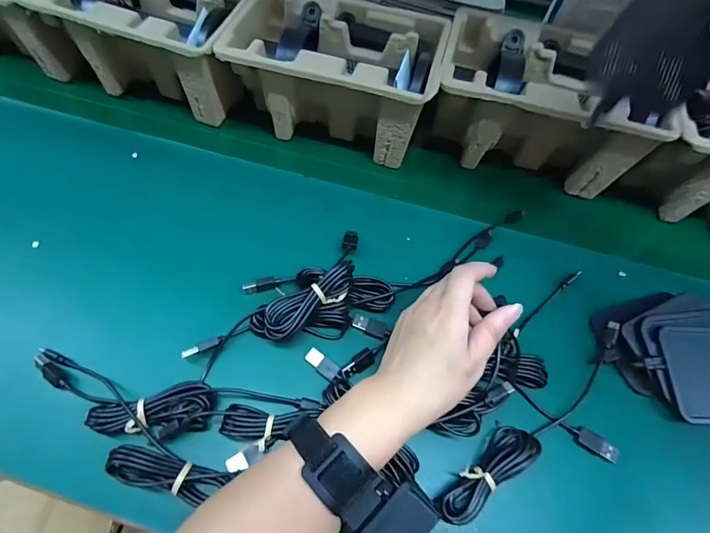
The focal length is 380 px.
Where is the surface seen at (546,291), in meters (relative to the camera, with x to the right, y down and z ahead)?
(0.190, 0.025, 0.396)

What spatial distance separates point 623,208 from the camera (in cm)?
46.8

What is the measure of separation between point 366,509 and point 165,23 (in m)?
0.47

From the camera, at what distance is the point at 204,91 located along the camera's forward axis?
0.42 meters

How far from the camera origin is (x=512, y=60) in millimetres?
408

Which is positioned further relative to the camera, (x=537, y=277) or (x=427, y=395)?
(x=537, y=277)

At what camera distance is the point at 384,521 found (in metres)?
0.24

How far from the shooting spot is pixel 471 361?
0.27m

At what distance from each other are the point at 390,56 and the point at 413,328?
318mm

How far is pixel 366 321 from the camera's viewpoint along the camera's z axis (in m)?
0.35

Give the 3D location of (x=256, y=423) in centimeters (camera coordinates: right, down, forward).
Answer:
(-7.8, 12.2, 29.6)

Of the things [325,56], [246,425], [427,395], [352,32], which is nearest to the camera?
[427,395]

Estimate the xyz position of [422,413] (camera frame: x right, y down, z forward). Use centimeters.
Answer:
(4.4, 9.7, 25.9)

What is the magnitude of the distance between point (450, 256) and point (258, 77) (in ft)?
0.90

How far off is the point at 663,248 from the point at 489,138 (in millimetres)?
240

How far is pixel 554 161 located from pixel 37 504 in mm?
616

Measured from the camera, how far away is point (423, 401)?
260 millimetres

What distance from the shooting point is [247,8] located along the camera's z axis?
0.40 metres

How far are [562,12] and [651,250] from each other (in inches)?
11.86

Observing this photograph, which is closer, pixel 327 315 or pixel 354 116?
pixel 327 315

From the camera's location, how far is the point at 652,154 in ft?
1.34

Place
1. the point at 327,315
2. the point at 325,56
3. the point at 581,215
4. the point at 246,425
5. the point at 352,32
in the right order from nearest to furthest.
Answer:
the point at 246,425, the point at 327,315, the point at 325,56, the point at 352,32, the point at 581,215
